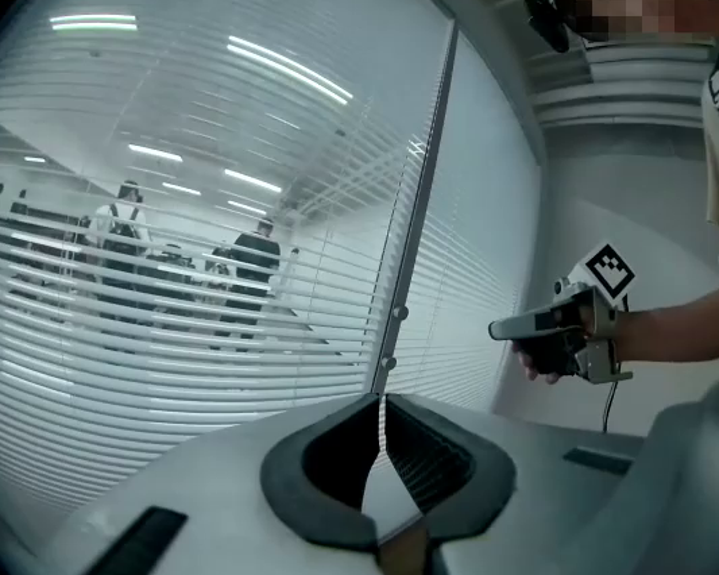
(1) In terms of distance from the camera, does pixel (489, 168) exceed pixel (359, 338)?
Solution: Yes.
(2) I'd like the distance from the camera to pixel (417, 215). [metres]
Solution: 0.414
(3) Find the depth of pixel (316, 266). [metres]
Solution: 0.332
(4) Checking: how far is pixel (406, 365) from my camera right now, in metres?
Solution: 0.499
(5) I want to know how far pixel (432, 234) is from the camera. [metres]
Solution: 0.485
(6) If I drew a straight line from pixel (489, 168) to pixel (359, 338), how long would it be, in metres?
Solution: 0.749
(7) From where this photo was taken, how far away is pixel (320, 258), in metres?
Solution: 0.343
